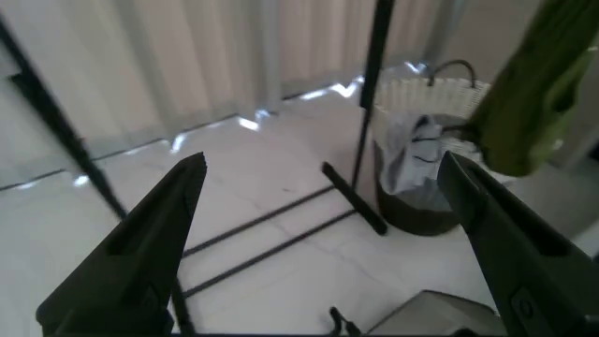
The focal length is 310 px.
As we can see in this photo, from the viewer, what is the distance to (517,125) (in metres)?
0.666

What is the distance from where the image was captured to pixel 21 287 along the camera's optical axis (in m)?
0.983

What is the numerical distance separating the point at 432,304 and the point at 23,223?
1.463 m

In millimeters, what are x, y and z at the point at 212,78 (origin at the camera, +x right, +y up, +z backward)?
(-409, 433, -1432)

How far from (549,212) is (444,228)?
19.18 inches

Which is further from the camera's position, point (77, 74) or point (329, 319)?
point (77, 74)

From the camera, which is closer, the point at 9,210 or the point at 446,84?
the point at 446,84

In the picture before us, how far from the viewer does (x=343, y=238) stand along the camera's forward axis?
3.643ft

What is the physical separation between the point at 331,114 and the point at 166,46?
866 millimetres

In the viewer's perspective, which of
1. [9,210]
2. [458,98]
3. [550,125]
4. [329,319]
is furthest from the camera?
[9,210]

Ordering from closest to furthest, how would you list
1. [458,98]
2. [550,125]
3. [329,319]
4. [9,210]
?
[550,125] < [329,319] < [458,98] < [9,210]

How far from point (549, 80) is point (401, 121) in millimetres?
306

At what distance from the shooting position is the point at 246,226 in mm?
1141

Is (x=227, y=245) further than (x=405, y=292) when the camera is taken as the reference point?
Yes

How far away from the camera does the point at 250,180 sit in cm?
131.5

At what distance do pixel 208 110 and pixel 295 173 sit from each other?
0.573 m

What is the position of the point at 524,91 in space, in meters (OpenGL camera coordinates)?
(0.465, 0.162, -0.622)

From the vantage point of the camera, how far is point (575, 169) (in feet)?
4.369

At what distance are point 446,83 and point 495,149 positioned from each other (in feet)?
1.159

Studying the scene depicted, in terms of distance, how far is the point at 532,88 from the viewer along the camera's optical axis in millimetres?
610

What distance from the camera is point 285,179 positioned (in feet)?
4.323

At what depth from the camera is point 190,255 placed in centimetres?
105.3

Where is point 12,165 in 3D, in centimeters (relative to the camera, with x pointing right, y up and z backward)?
(-118.1, 1.7, -122.8)
